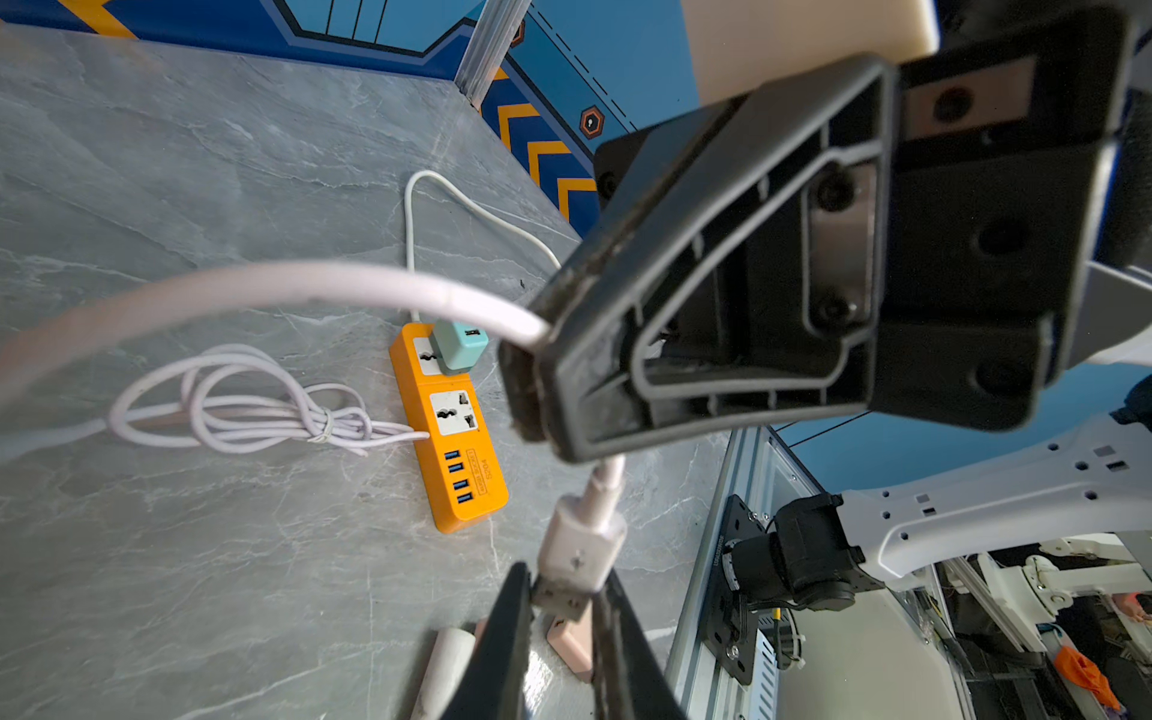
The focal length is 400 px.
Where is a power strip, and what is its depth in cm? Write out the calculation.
Position in the image: (462, 473)
Edge pixels: (416, 323), (475, 522)
Size in the image = sqrt((475 - 416)^2 + (522 - 323)^2) = 208 px
True size ≈ 15.9 cm
Depth = focal length * true size / size in the image = 400 * 15.9 / 208 = 30.6 cm
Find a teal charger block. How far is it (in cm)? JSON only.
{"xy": [458, 341], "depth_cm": 31.0}
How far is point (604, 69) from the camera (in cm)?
62.6
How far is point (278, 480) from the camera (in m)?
0.257
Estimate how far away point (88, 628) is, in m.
0.186
